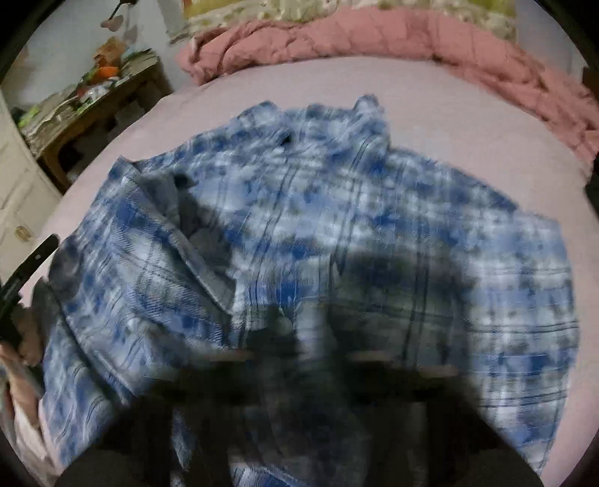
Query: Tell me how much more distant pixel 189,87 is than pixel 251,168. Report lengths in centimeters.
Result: 48.5 centimetres
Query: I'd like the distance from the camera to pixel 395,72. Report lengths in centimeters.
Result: 37.0 centimetres
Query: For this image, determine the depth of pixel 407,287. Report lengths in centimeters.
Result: 12.5 centimetres
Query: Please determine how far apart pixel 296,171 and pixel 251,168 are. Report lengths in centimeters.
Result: 4.9 centimetres
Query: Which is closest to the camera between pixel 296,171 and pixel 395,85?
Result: Pixel 296,171
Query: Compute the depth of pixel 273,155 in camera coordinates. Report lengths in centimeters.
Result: 22.3 centimetres
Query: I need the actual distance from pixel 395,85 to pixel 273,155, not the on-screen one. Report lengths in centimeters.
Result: 30.2 centimetres
